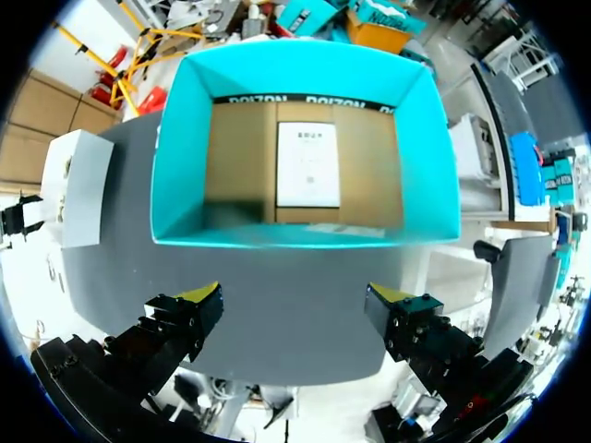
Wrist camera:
<question>Estimate depth: the spot at [193, 321]. [centimeters]</question>
<answer>6.7</answer>
<question>What depth would a depth sensor at the camera report for the spot at [252, 381], in centimeters?</question>
<answer>35.0</answer>
<question>Which is the more distant of the spot at [259, 243] and the white card at [307, 164]?</question>
<answer>white card at [307, 164]</answer>
<question>Say the depth of the spot at [165, 232]. [centimeters]</question>
<answer>21.6</answer>
<question>Need depth of the spot at [439, 155] from the camera. [centimeters]</question>
<answer>22.6</answer>
<question>I need to know: is the spot at [360, 314] over 77 centimeters from the camera?</question>
<answer>No.</answer>
